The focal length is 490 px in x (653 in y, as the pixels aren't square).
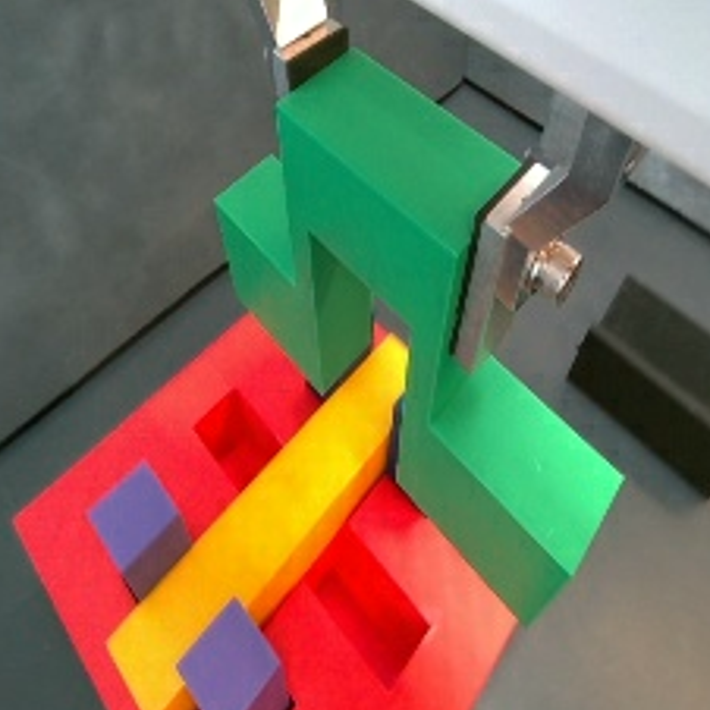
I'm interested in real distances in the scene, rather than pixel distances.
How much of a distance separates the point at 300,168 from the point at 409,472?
92 mm

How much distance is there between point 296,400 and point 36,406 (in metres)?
0.205

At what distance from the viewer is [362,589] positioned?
30.3 centimetres

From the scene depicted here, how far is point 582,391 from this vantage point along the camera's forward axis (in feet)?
1.309

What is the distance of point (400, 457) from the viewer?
185mm

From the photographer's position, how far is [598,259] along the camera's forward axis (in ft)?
1.574

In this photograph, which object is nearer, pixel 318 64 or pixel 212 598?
pixel 318 64

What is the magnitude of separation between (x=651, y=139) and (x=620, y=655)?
0.316 meters

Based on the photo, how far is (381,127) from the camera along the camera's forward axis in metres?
0.132

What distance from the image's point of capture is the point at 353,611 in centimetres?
30.7

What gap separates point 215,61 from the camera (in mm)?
439

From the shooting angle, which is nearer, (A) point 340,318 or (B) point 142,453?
(A) point 340,318

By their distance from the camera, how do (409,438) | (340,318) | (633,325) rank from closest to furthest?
(409,438) → (340,318) → (633,325)

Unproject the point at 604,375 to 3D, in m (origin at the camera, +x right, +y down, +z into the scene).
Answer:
(0.193, 0.012, 0.377)

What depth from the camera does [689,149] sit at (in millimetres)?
60

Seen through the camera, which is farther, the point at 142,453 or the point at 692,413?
the point at 692,413

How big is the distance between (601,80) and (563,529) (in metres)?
0.105

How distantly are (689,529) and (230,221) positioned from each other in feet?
1.149

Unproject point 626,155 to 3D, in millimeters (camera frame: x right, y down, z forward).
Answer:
(47, -26, 84)

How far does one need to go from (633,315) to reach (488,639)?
26.9cm

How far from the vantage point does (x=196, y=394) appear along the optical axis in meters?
0.321

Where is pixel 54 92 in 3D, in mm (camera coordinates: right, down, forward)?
(-228, -149, 371)

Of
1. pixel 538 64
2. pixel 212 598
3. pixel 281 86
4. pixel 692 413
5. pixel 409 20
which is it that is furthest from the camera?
pixel 409 20
